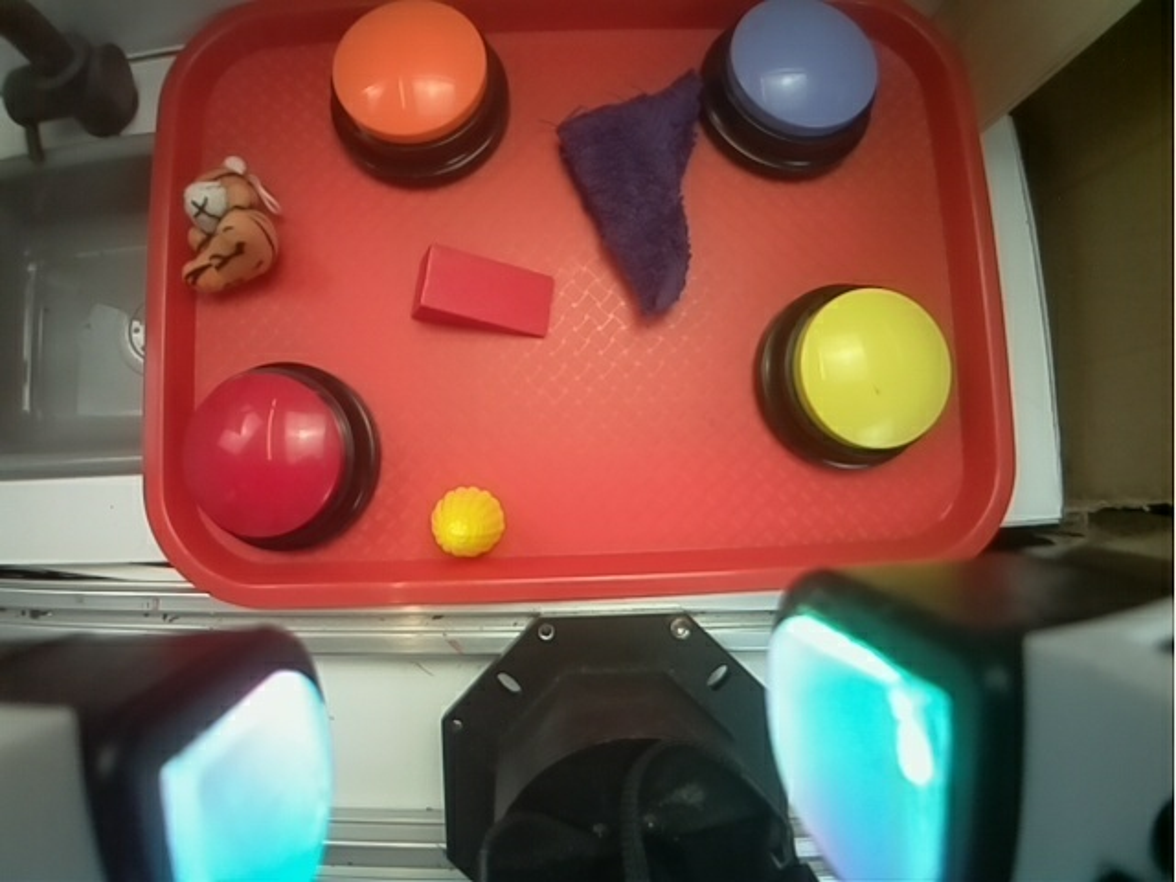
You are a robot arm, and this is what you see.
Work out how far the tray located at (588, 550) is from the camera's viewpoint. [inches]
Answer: roughly 11 in
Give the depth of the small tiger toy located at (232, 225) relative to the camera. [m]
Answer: roughly 0.27 m
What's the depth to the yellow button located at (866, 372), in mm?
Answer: roughly 252 mm
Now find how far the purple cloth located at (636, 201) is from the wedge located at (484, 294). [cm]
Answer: roughly 8 cm
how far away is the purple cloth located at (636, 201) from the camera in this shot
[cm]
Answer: roughly 27 cm
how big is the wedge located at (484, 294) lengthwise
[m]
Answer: roughly 0.06 m
